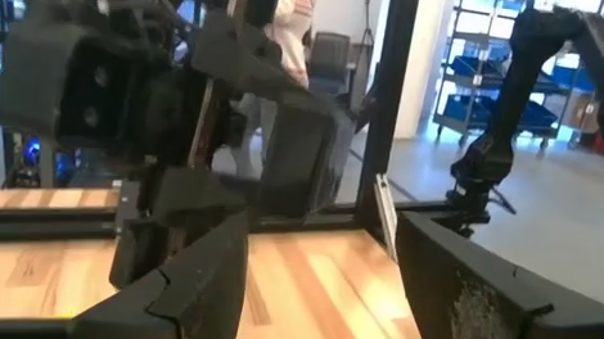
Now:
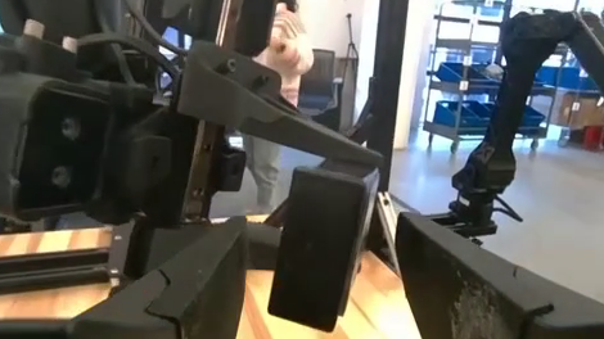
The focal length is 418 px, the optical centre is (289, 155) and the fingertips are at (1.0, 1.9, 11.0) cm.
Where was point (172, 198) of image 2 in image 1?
[182, 144]
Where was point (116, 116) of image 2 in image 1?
[137, 71]
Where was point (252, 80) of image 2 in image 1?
[256, 47]
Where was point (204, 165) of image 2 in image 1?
[210, 121]
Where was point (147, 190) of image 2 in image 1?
[160, 137]
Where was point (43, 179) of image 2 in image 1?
[77, 116]
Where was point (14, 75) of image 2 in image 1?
[60, 24]
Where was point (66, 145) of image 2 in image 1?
[96, 92]
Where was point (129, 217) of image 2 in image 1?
[143, 159]
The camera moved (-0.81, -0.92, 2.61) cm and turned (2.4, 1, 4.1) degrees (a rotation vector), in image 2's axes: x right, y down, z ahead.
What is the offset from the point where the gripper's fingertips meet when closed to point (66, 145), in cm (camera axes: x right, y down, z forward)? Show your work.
Same point in image 1: (96, 92)
Lens distortion: small
Corrected for the turn = (96, 92) rotated by (-2.4, -1, -4.1) degrees = (85, 124)
Disparity in y = 124 - 145 = -21 px
Pixels from centre = 124 - 155 = -31 px
Depth = (focal length * move down - pixels from centre * move ahead) / disparity = (418 * (-0.92) - (-31) * 2.61) / (-21) = (-384.56 - (-80.91)) / (-21) = -303.65 / (-21) = 14.5 cm
Right of the camera = (x - centre x) * depth / focal length = (66 - 289) * 14.5 / 418 = -7.7 cm
Down from the camera = (y - centre y) * depth / focal length = (145 - 155) * 14.5 / 418 = -0.3 cm
From the fingertips = (right, down, depth) - fingertips = (-7.7, -0.3, 14.5) - (1.0, 1.9, 11.0) = (-8.7, -2.2, 3.5) cm
Between the fingers? no
